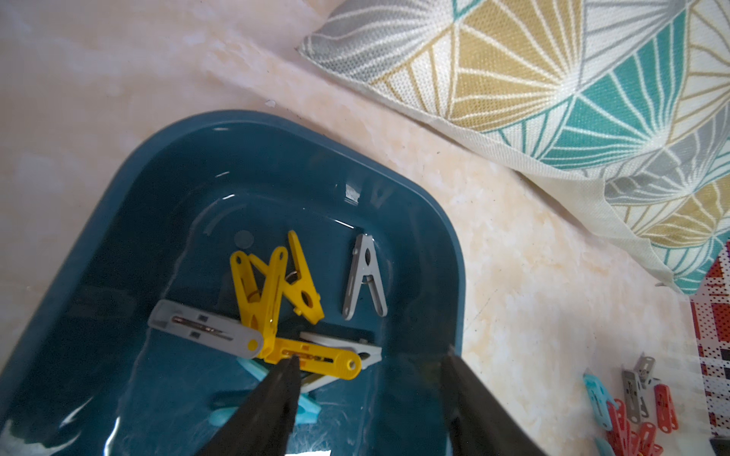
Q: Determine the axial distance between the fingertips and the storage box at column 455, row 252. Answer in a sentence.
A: Ignoring sideways offset, the storage box at column 455, row 252 is ahead of the fingertips along the approach axis by 2.6 in.
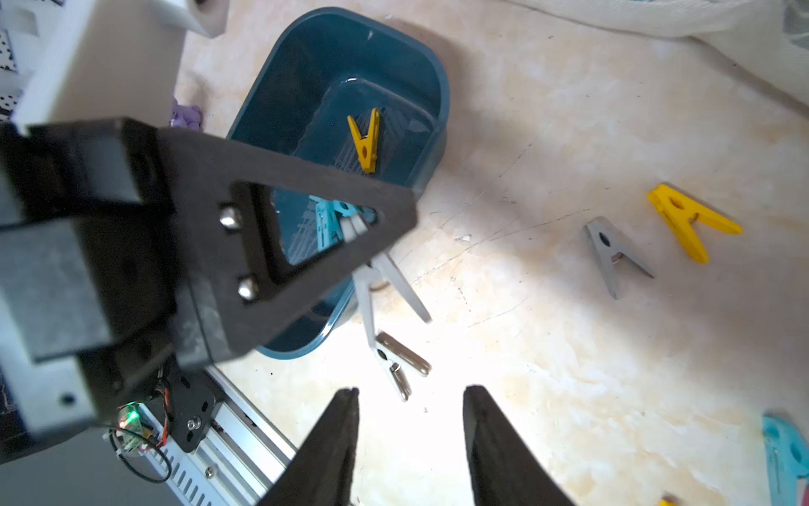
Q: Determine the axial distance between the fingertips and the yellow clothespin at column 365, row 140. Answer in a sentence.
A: Ignoring sideways offset, the yellow clothespin at column 365, row 140 is ahead of the fingertips along the approach axis by 8.3 in.
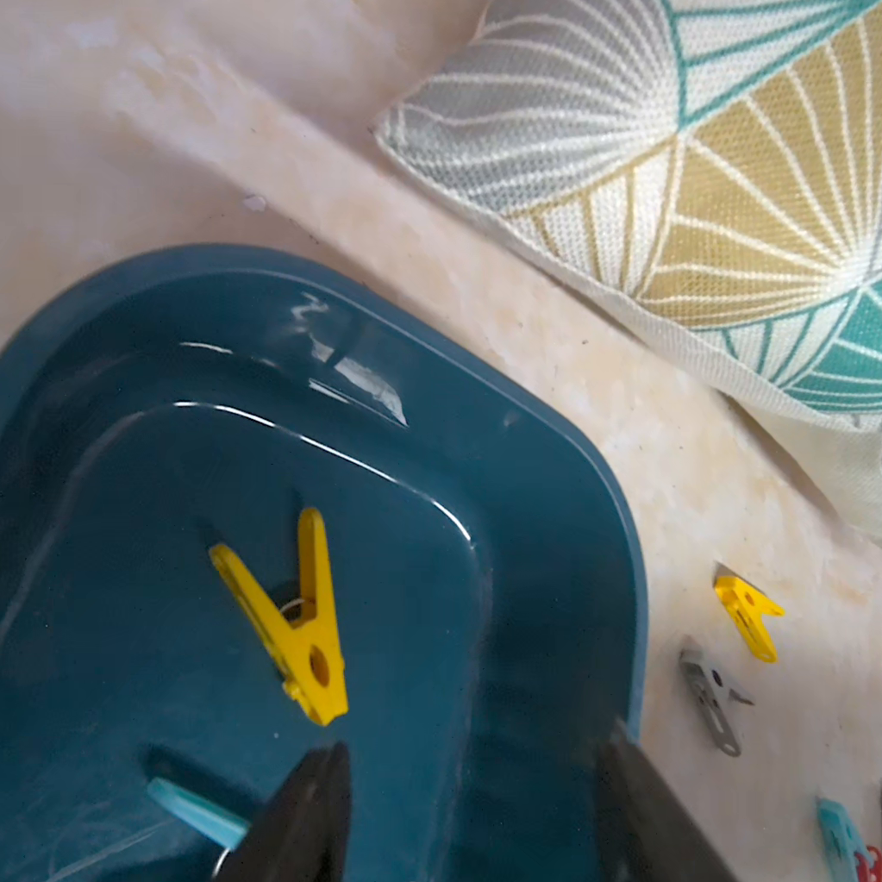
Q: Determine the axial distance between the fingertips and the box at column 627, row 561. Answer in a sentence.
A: Ignoring sideways offset, the box at column 627, row 561 is ahead of the fingertips along the approach axis by 3.1 in.
